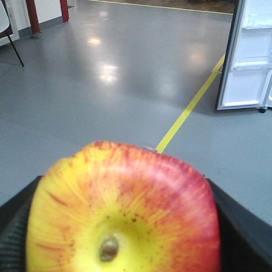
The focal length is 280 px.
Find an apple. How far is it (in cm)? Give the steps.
Position in the image: (131, 187)
Endpoints: (30, 206), (215, 206)
Size in pixels = 215 - 30 = 185 px
Real size ≈ 6.0 cm
Distance = focal length × real size / size in pixels = 280 × 6.0 / 185 = 9.1 cm
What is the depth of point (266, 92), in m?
2.103
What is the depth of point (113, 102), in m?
2.391
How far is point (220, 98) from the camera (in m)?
2.090
